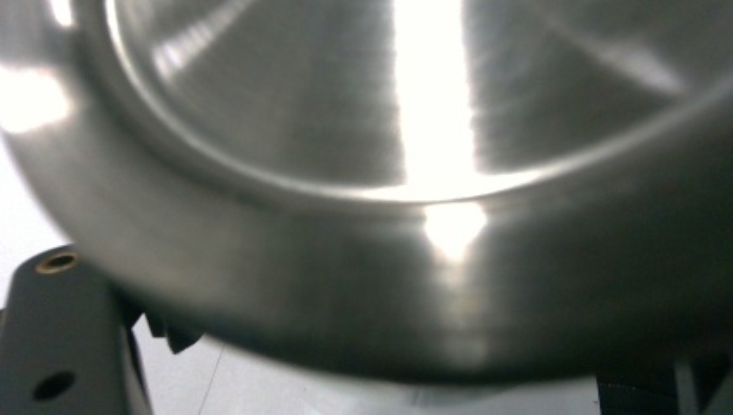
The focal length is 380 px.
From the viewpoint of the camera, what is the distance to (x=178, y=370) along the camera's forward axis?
20.2 centimetres

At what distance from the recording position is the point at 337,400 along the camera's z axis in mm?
194

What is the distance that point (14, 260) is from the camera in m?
0.24

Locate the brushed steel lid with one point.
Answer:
(389, 215)

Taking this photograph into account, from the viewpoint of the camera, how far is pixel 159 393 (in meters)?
0.20

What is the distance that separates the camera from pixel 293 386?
0.647 feet

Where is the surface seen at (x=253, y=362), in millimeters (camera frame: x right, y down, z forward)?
(-62, 84, 204)

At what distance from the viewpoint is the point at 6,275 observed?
231mm

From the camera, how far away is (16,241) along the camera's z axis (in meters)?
0.24

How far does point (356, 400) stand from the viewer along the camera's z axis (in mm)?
194
